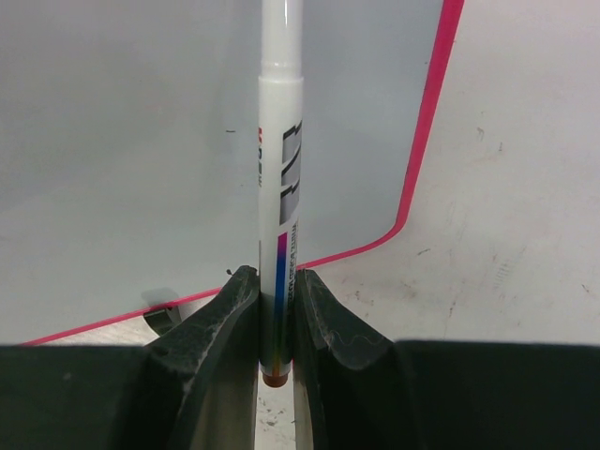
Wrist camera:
Question: What is the direct line distance between the point at (513, 57) and the point at (419, 67)?
a. 94 millimetres
b. 691 millimetres
c. 355 millimetres
d. 183 millimetres
Answer: d.

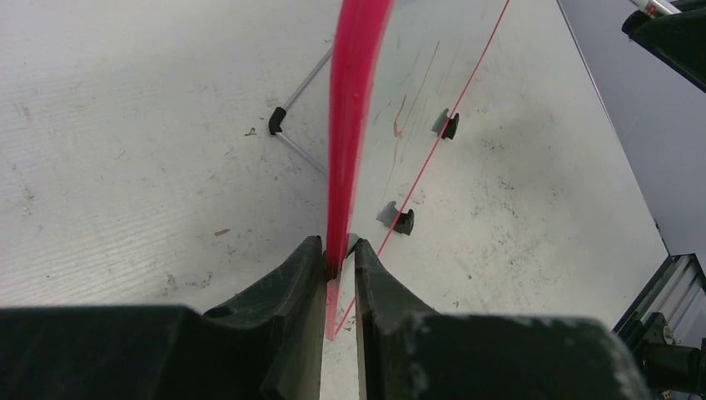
Question: What is the direct line distance between the point at (37, 61) and the point at (157, 73)?
a. 75 millimetres
b. 40 millimetres
Answer: a.

